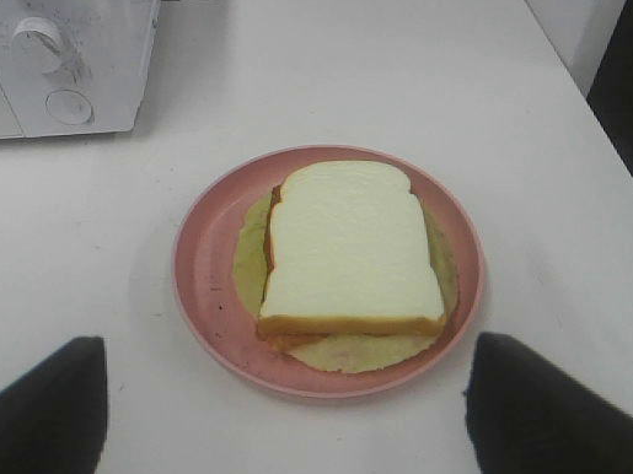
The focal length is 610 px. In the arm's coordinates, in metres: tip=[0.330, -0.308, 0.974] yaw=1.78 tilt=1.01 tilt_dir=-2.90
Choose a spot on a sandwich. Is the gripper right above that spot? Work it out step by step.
Sandwich: pixel (352, 251)
Spot straight below the gripper: below the picture
Offset right in the picture ~ 0.037 m
Offset up in the picture ~ 0.170 m
Picture right, in the arm's axes = (cos(yaw), sin(yaw)) = (cos(1.78), sin(1.78)) = (-0.208, 0.978)
Picture up, in the arm's axes = (-sin(yaw), cos(yaw)) = (-0.978, -0.208)
Move = offset right * picture right + offset up * picture up = 0.037 * (-0.208, 0.978) + 0.170 * (-0.978, -0.208) = (-0.174, 0.001) m
New position = tip + move = (0.330, -0.308) + (-0.174, 0.001) = (0.156, -0.307) m
Distance to move = sqrt((-0.174)**2 + 0.001**2) = 0.174 m
Lined up (within 0.02 m)? 0.174 >= 0.02, so no
